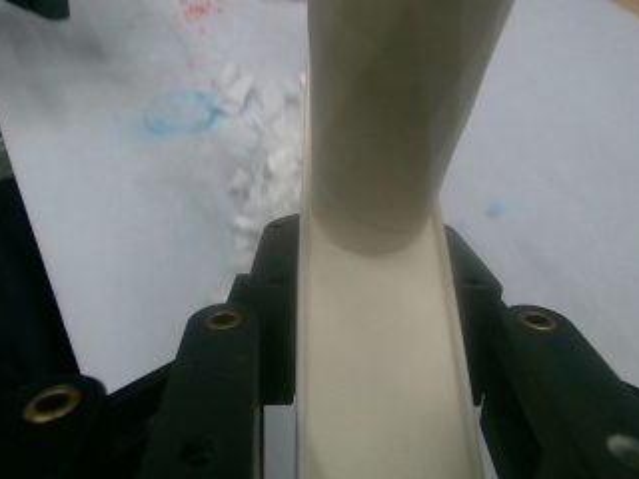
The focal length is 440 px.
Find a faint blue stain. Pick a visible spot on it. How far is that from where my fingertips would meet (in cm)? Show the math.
Where the fingertips would meet: at (355, 264), depth: about 11.2 cm
Faint blue stain: at (182, 112), depth: about 29.0 cm
Ahead = object depth - fingertip depth = 29.0 - 11.2 = 17.8 cm
Right of the fingertips: about -10.1 cm
Down from the fingertips: about -9.1 cm
Total distance = sqrt(ahead^2 + right^2 + down^2) = sqrt(17.8^2 + (-10.1)^2 + (-9.1)^2) = 22.4 cm
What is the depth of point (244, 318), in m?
0.072
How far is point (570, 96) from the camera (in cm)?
31.3
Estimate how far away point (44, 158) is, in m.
0.263
